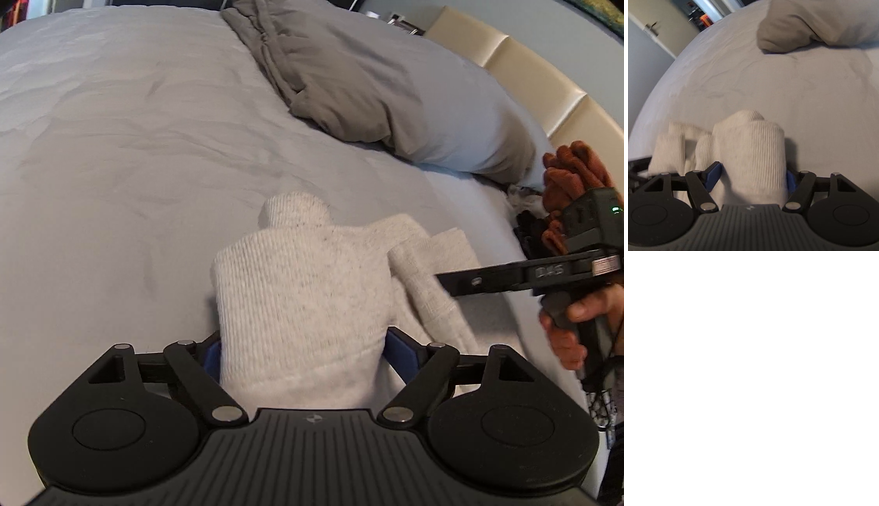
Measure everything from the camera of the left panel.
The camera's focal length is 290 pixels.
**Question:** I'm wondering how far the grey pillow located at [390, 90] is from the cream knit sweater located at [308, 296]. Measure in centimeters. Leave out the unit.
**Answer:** 40.9

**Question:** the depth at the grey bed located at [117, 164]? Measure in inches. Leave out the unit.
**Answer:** 7.0

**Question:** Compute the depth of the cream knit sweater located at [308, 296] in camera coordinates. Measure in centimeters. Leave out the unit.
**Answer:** 10.7

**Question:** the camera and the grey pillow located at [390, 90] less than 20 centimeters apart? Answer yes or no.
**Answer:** No

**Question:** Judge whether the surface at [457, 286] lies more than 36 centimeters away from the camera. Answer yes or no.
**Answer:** No

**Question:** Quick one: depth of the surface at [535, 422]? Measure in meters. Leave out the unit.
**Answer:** 0.046

